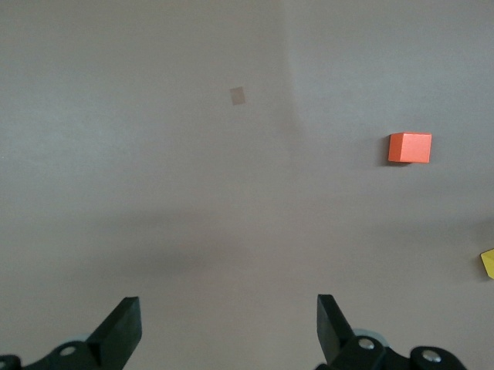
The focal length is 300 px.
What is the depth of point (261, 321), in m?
0.59
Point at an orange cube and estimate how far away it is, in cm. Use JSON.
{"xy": [409, 149], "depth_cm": 49.4}
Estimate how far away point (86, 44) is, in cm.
53.4
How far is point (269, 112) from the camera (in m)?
0.54
